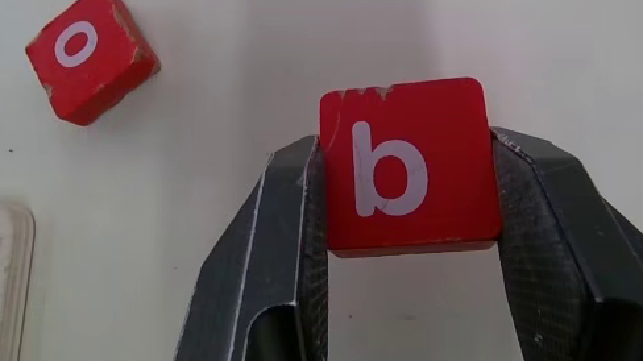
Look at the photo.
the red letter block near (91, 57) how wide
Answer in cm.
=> 3.0 cm
